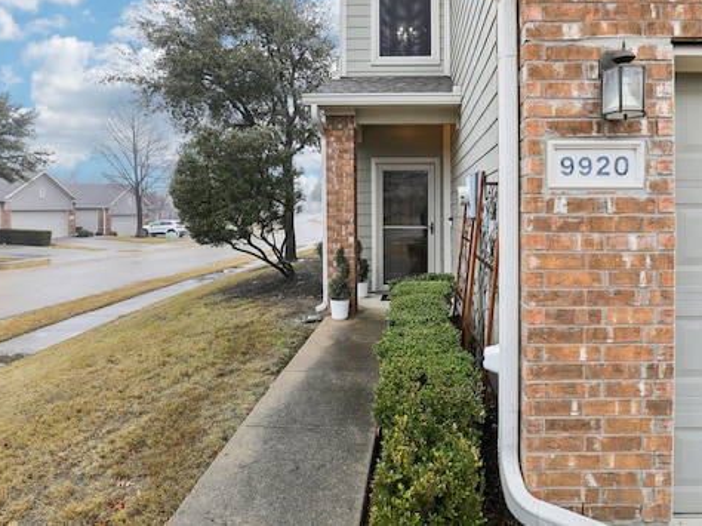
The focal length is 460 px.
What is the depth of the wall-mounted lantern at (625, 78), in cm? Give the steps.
Opposite edges: (623, 44), (623, 120)
Physical span ≈ 30.3 cm
Apparent span = 120 − 44 = 76 px
Depth = focal length × physical span / apparent span = 460 × 30.3 / 76 = 183.4 cm
